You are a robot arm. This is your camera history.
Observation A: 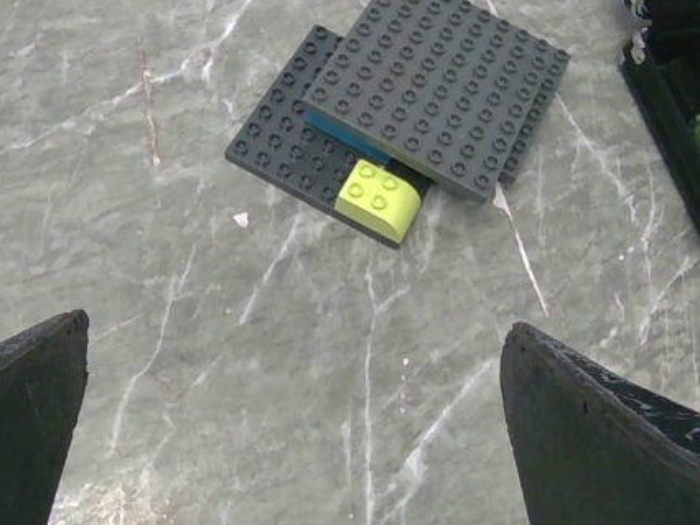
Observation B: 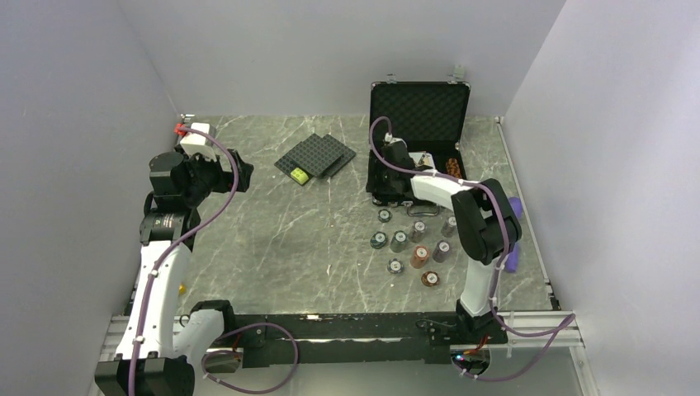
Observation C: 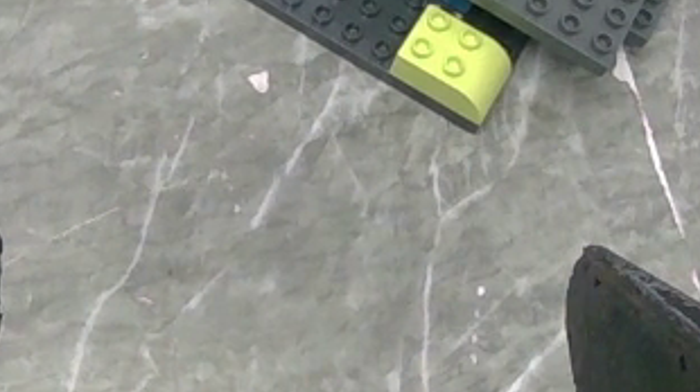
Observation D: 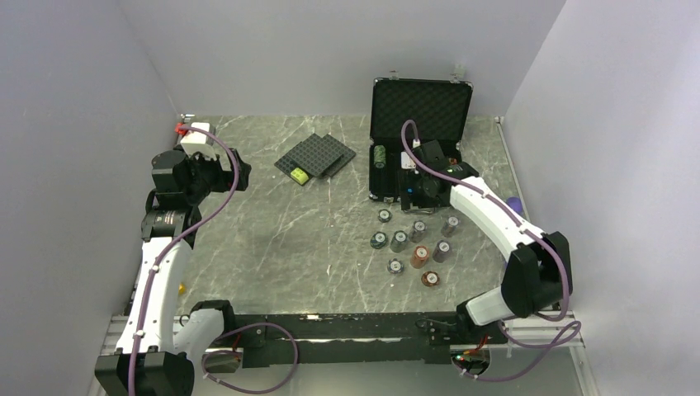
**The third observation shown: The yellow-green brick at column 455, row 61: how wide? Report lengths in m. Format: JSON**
{"answer_m": 0.050}

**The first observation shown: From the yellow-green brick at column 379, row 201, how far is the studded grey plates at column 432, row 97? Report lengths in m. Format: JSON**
{"answer_m": 0.077}

